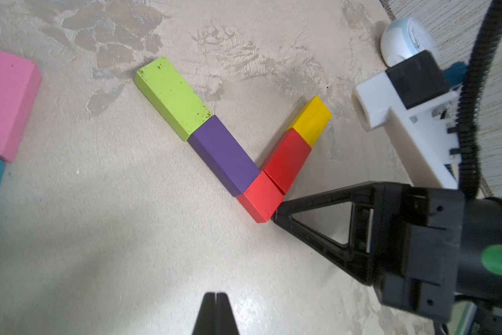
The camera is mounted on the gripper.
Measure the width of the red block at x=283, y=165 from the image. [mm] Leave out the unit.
33

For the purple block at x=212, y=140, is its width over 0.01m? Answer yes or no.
yes

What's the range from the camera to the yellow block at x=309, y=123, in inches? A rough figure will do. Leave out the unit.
10

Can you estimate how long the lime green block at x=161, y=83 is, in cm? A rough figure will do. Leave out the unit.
6

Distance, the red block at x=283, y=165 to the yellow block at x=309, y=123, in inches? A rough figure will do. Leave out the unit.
3

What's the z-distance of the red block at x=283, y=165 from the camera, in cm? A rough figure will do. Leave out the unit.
21

